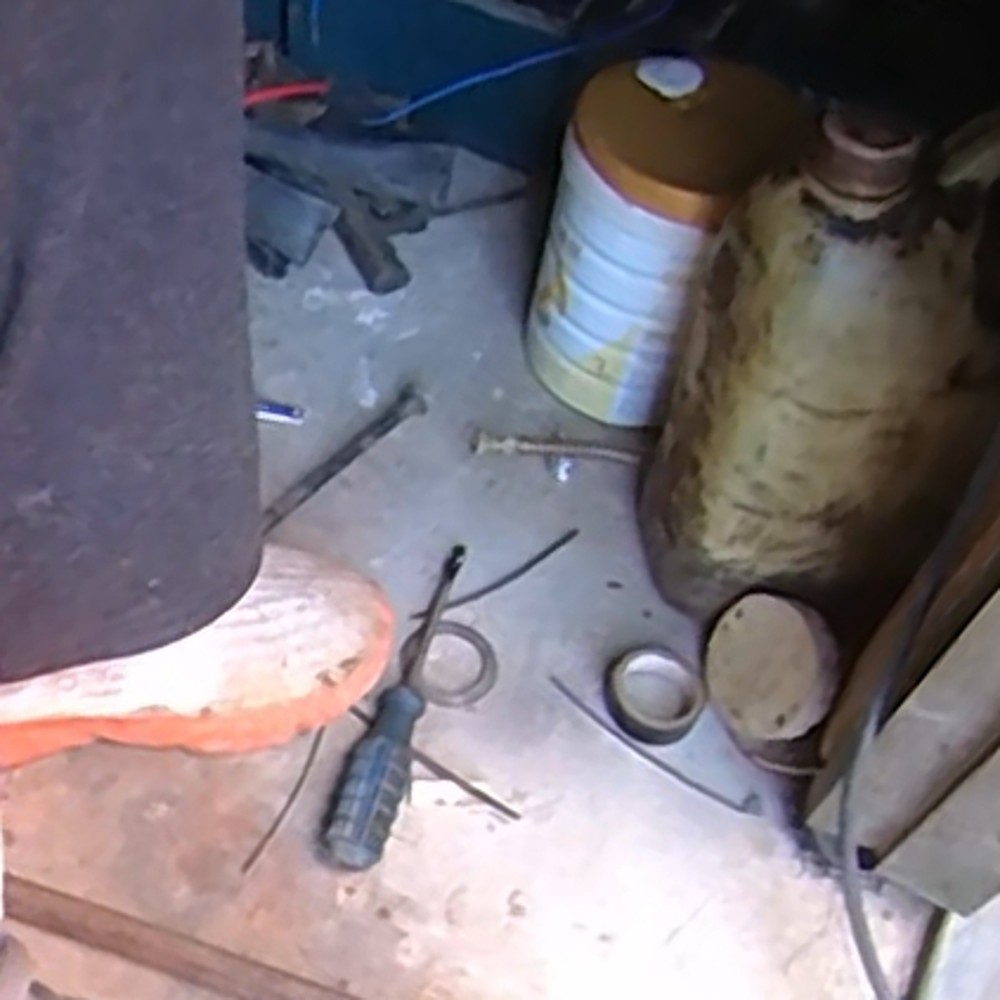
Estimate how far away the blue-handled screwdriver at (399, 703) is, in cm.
66.1
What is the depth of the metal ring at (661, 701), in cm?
66.7
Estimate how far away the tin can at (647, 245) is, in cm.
75.4
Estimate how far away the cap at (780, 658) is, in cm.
65.3
